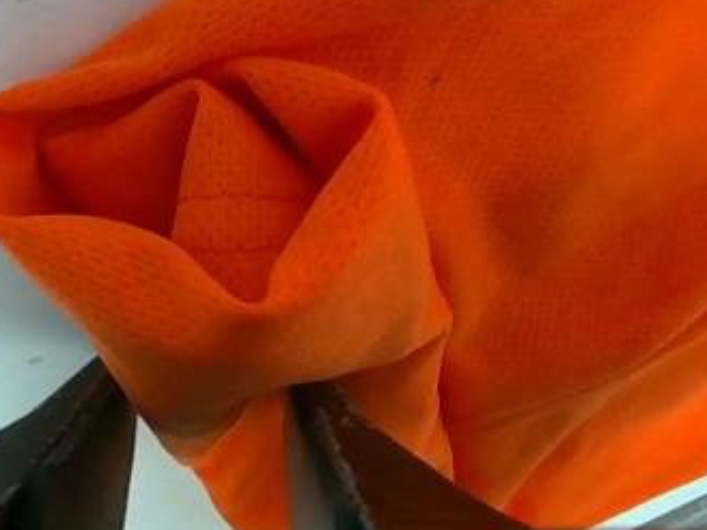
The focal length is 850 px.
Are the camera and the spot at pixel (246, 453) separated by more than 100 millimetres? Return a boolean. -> True
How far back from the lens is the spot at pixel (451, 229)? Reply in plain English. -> Seen from the camera, the spot at pixel (451, 229) lies at a depth of 14.5 centimetres.
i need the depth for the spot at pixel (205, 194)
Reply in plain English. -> The spot at pixel (205, 194) sits 11.3 centimetres from the camera.
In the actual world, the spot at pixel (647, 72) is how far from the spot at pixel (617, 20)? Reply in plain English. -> The distance from the spot at pixel (647, 72) to the spot at pixel (617, 20) is 1.2 centimetres.
